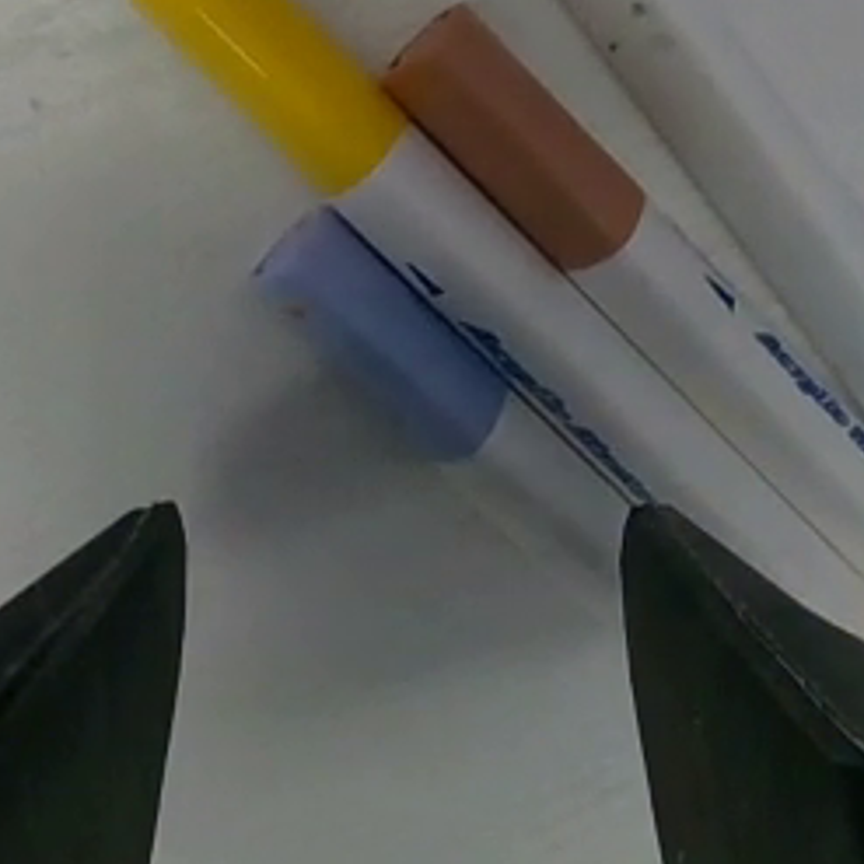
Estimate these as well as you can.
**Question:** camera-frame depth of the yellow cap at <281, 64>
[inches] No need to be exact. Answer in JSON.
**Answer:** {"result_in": 6}

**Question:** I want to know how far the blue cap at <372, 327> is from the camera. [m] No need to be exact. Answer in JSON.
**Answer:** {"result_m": 0.15}

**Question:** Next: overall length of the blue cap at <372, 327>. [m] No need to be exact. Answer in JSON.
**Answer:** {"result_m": 0.03}

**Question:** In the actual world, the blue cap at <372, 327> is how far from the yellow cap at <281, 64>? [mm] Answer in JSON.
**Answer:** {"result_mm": 30}

